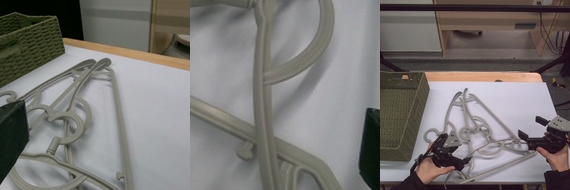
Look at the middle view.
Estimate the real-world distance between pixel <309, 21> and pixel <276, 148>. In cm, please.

~11.4 cm

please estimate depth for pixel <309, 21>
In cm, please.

~23.8 cm

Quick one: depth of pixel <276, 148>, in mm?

~167 mm

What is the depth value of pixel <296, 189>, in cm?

~16.4 cm

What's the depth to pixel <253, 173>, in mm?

~172 mm

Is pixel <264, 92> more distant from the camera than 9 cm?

yes

